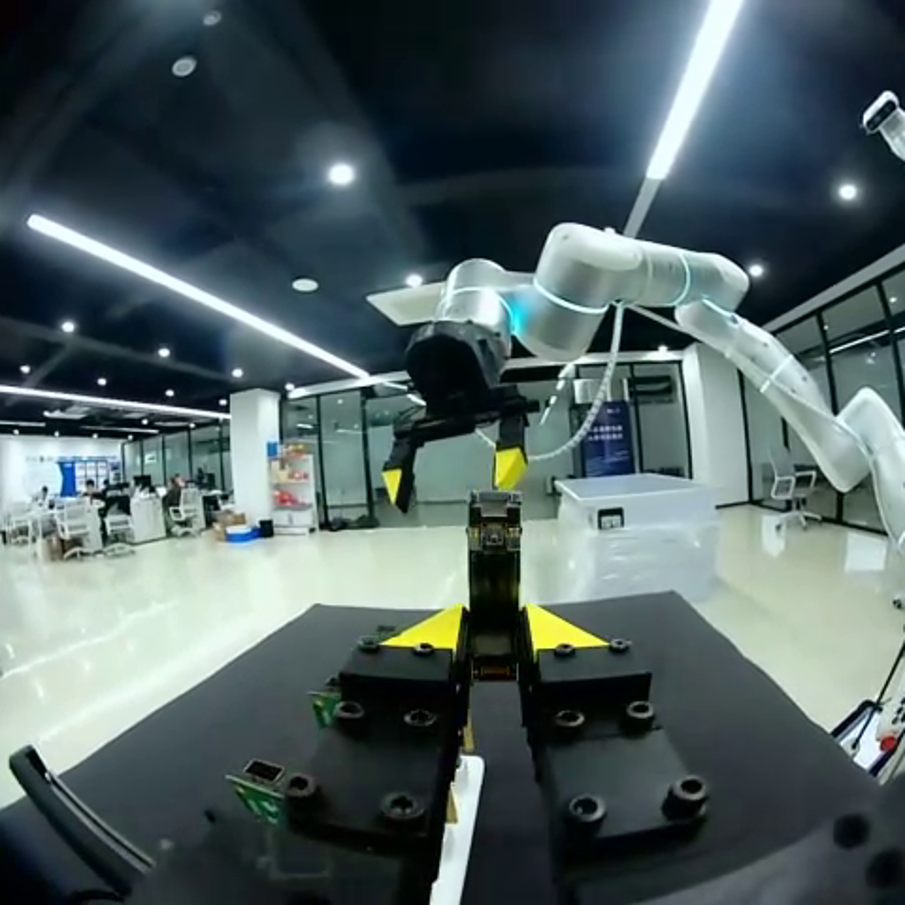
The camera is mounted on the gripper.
Prompt: Tell me the width of the slim dark optical module at x=496, y=551 in the real world. Use cm. Leave out the unit.
Response: 1.4

Prompt: How far away does the slim dark optical module at x=496, y=551 sit from the point where this was shot (cm)? Leave out the unit.
Response: 10.7

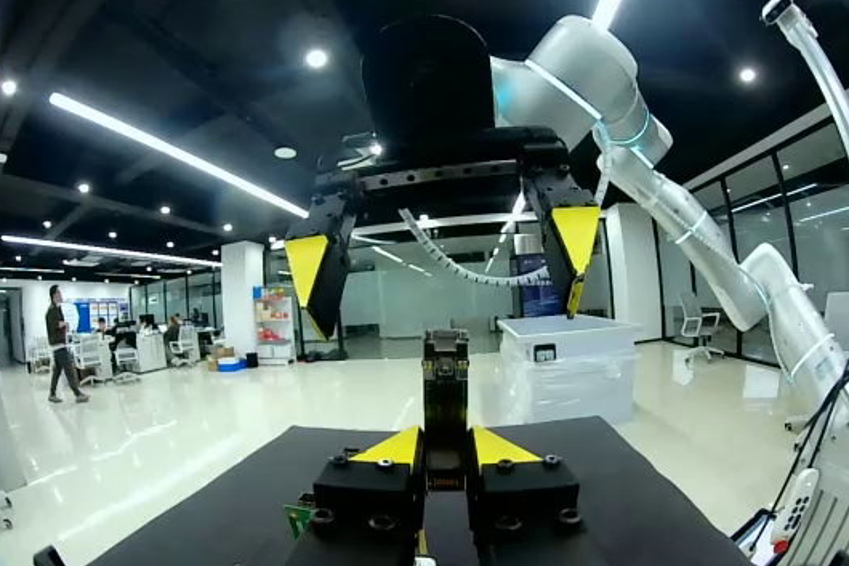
Prompt: Tell me the width of the module at x=447, y=384 in the real world. Use cm. Leave out the unit.
Response: 1.4

Prompt: How far away does the module at x=447, y=384 sit from the point where this was shot (cm)? Leave out the unit.
Response: 10.1

